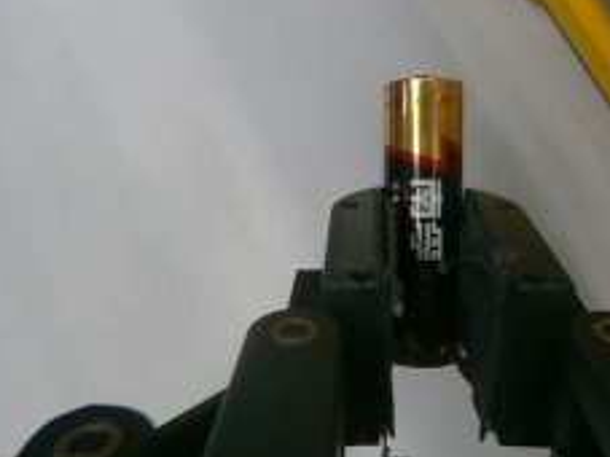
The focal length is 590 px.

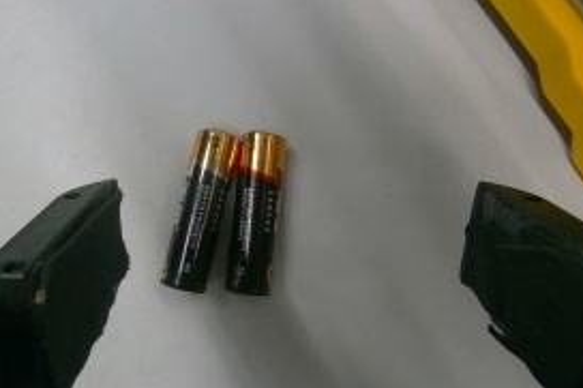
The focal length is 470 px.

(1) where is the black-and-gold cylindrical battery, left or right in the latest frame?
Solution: left
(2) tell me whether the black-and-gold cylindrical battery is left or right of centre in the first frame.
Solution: right
